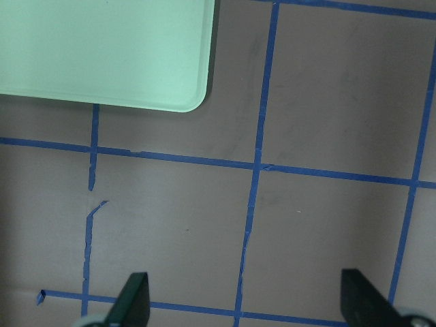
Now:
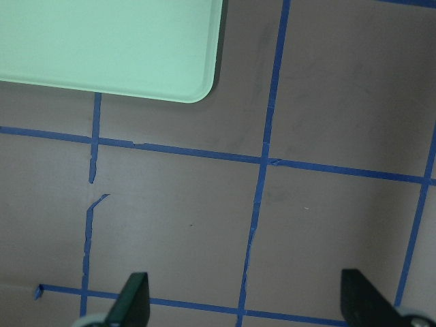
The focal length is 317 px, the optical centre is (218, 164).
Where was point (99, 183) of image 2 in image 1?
[98, 190]
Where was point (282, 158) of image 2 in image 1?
[274, 163]
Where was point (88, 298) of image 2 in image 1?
[89, 302]
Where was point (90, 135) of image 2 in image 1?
[89, 145]
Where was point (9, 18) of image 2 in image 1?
[11, 35]
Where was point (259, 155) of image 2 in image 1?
[252, 161]
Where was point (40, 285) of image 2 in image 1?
[42, 291]
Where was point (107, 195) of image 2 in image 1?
[107, 201]
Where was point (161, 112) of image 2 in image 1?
[157, 121]
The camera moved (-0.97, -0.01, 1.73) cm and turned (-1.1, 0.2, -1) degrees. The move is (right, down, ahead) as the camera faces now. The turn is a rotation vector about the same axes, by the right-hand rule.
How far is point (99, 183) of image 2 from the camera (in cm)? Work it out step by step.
Match in image 1: (98, 190)
Lens distortion: small
With the camera's turn undone = (98, 190) rotated by (1.1, -0.2, 1) degrees = (97, 182)
Shift in x = 97 - 99 = -2 px, too small to triangulate
Estimated depth ≈ 46.2 cm
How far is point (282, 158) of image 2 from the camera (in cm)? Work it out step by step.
Match in image 1: (274, 163)
Lens distortion: small
With the camera's turn undone = (274, 163) rotated by (1.1, -0.2, 1) degrees = (273, 158)
Shift in x = 273 - 282 = -9 px, too small to triangulate
Estimated depth ≈ 45.4 cm
